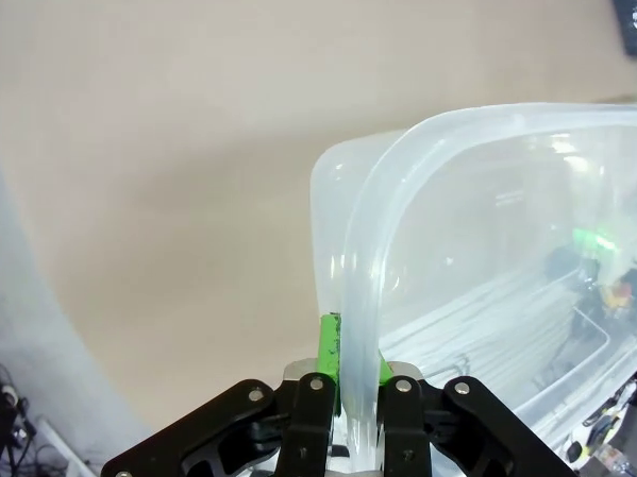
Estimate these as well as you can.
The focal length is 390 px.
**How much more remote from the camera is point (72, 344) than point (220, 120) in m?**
roughly 0.828 m

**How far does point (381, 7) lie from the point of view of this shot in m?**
roughly 0.354 m

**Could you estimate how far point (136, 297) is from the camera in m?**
roughly 0.365 m

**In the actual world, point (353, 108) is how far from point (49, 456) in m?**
roughly 1.888 m

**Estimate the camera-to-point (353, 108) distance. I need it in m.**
roughly 0.378 m

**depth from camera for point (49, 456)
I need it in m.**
roughly 1.234 m

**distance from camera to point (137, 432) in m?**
roughly 1.340 m

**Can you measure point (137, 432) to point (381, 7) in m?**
roughly 1.658 m

